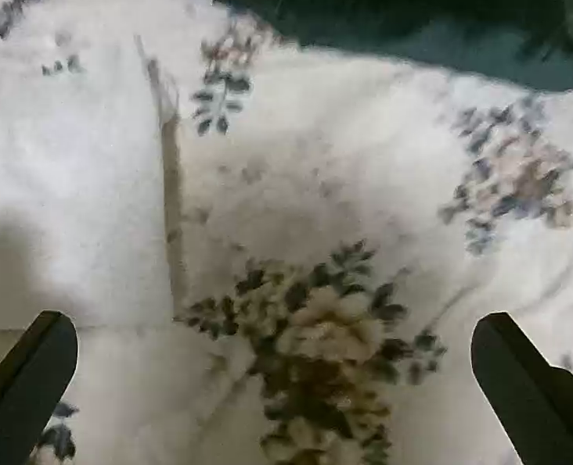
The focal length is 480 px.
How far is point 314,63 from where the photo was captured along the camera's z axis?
0.500 m

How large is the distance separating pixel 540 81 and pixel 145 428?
60.8 centimetres

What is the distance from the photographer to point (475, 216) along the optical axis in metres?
0.461

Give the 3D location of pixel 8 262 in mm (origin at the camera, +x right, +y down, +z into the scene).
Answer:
(-228, 31, 349)

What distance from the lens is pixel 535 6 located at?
0.497 metres

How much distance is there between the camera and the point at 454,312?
41.5 centimetres

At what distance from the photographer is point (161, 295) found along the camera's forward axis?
364mm

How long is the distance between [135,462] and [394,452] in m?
0.209

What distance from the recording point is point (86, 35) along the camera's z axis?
1.517ft

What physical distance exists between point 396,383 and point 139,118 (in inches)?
13.12

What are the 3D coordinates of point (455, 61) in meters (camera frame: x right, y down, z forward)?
(0.205, -0.201, 0.527)

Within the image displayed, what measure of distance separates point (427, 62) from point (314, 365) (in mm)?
368

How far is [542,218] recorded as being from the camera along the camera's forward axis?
0.477 meters

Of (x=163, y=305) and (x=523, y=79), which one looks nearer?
(x=163, y=305)

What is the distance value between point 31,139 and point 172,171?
0.138 metres

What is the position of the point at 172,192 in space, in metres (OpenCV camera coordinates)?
(-0.100, -0.034, 0.412)

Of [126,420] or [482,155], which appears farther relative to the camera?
[482,155]

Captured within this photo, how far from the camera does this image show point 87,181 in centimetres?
39.1

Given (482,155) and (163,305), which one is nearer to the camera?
(163,305)

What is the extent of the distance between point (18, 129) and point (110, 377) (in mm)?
243

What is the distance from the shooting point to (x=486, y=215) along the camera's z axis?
46.4cm
